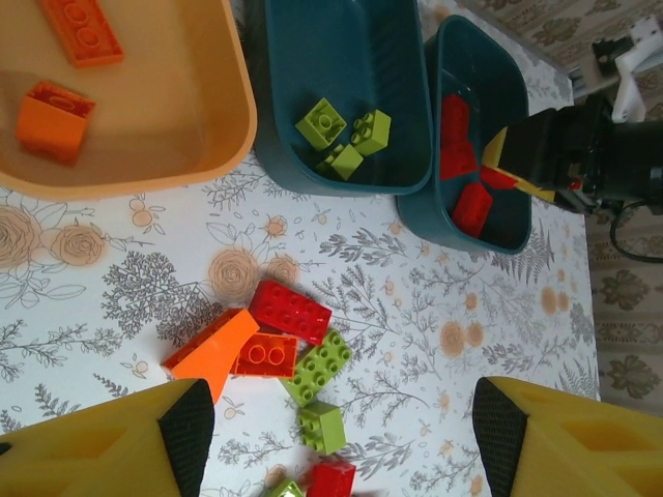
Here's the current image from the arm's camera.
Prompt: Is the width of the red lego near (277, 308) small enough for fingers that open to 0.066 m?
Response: yes

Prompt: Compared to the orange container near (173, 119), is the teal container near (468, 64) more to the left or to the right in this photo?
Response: right

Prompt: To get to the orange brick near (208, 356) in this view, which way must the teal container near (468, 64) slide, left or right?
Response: left

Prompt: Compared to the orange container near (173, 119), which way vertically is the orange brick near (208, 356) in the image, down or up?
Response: down

